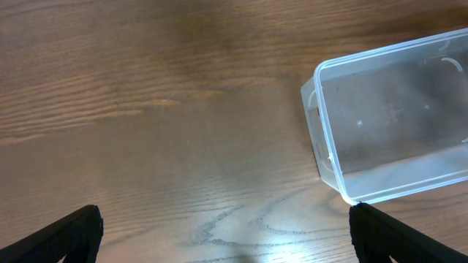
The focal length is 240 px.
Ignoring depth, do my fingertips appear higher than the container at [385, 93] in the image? No.
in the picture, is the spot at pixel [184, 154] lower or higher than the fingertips In the picture, the spot at pixel [184, 154] appears higher than the fingertips.
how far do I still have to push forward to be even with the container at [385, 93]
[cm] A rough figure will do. Projected onto the approach axis, the distance from the fingertips to the container at [385, 93] comes to 31 centimeters.
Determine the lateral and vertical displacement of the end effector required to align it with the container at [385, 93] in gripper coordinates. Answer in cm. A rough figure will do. In the gripper frame, pointing the fingers straight at the container at [385, 93] calls for a shift of 25 centimeters to the right and 4 centimeters down.
